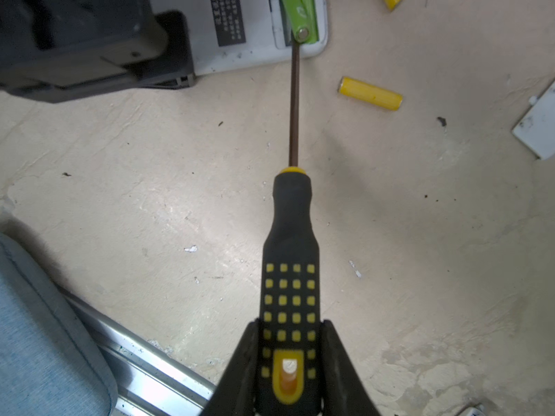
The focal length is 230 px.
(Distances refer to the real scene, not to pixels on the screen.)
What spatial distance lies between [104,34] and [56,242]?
0.590 ft

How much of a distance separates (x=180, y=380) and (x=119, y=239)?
0.396ft

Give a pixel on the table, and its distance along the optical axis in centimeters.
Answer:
[428,234], 17.6 centimeters

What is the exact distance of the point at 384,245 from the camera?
17.8 cm

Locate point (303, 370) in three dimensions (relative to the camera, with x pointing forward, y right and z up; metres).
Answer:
(0.068, 0.008, -0.044)

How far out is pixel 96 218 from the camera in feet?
0.595

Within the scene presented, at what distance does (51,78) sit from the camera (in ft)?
0.265

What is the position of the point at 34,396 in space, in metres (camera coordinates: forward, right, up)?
(0.164, -0.160, -0.117)

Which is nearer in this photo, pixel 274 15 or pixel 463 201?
pixel 274 15

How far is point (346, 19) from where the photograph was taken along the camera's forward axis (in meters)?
0.155

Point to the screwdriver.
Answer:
[291, 234]

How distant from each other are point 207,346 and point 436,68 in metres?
0.262

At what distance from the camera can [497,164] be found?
16.6 centimetres

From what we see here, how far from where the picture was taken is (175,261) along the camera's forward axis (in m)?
0.185

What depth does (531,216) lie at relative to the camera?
172mm

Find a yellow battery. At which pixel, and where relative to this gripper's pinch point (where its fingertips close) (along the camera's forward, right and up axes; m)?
(370, 98), offset (0.059, 0.059, 0.118)

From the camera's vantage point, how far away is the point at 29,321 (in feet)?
0.536

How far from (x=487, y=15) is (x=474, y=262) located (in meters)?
0.167

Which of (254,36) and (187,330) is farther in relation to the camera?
(187,330)
